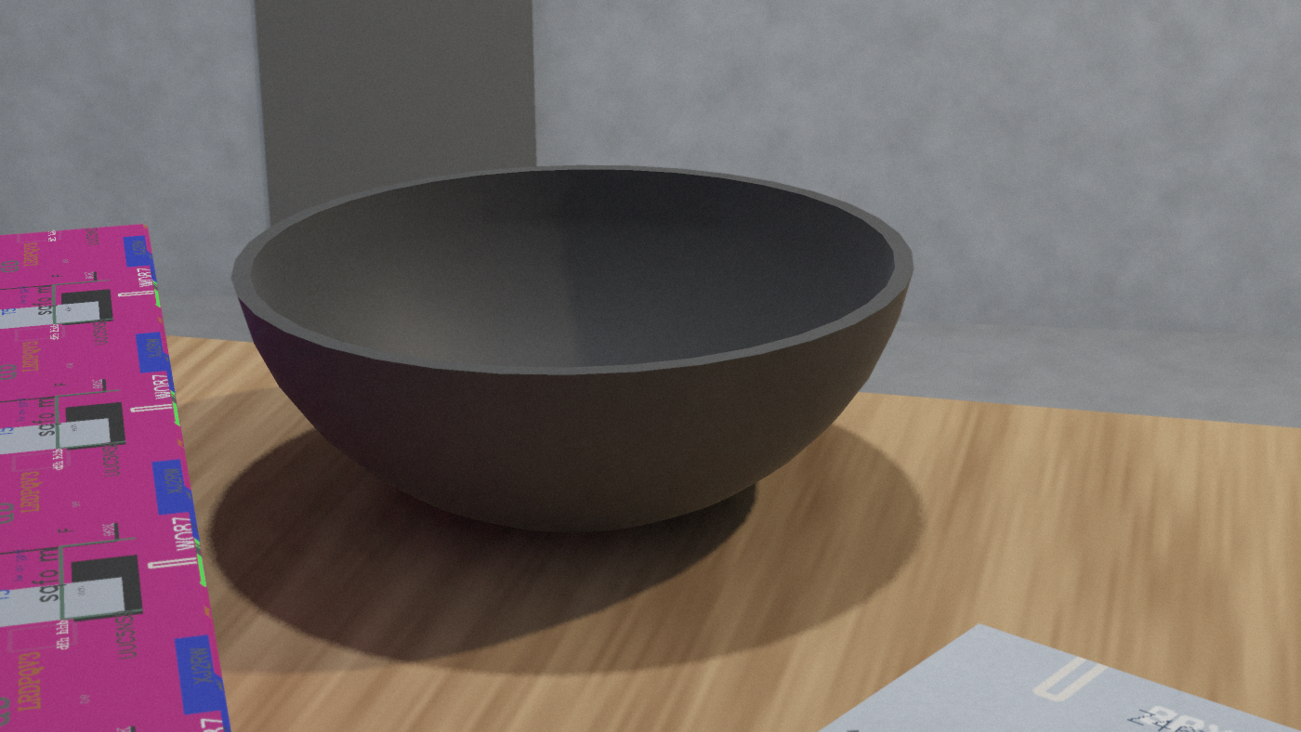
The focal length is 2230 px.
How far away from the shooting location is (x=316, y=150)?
2.78 meters

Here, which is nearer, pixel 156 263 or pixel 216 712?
pixel 216 712

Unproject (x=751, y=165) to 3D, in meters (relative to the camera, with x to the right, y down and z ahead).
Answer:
(0.123, -0.244, 2.725)

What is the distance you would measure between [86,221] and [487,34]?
605 mm

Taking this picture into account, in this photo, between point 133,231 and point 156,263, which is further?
point 156,263

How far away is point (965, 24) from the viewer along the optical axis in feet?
8.63

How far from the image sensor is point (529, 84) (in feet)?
8.86

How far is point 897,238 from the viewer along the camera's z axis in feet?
1.21

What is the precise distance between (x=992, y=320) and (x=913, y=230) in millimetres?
149

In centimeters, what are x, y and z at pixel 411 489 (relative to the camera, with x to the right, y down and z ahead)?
(-3.7, 1.9, 34.2)

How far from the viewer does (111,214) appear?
2864 mm

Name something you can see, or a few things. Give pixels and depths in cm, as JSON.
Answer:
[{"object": "bowl", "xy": [573, 306], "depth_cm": 41.0}]

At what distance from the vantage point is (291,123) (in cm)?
277.2

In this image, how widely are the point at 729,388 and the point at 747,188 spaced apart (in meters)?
0.09

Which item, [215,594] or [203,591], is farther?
[215,594]

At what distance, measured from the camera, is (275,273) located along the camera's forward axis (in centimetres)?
37.2

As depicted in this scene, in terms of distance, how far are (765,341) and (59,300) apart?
0.396ft

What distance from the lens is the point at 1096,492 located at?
0.37 metres
